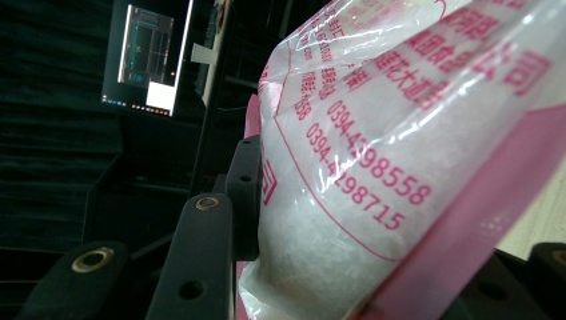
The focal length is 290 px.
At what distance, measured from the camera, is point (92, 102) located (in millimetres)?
1899

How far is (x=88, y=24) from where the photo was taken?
1.800m

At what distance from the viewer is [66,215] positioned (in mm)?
2014

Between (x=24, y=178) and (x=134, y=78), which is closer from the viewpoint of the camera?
(x=134, y=78)

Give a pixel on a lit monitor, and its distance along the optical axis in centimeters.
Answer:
(147, 56), 154.3 centimeters

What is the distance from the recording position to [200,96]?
1.563 metres

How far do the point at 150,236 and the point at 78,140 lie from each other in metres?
0.983

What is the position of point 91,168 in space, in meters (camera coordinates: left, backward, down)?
(1.321, -1.984, 0.058)

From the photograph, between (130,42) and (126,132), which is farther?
(126,132)

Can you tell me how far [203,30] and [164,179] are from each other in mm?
1012

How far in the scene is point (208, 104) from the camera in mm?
1108

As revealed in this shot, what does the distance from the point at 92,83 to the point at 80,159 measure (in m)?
0.523

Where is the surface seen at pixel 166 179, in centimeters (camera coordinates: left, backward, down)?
(80.4, -199.0, 13.1)

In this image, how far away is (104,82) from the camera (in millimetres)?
1547

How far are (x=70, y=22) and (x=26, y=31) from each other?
257mm

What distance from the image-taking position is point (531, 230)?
0.188m

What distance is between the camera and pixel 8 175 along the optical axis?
6.244ft
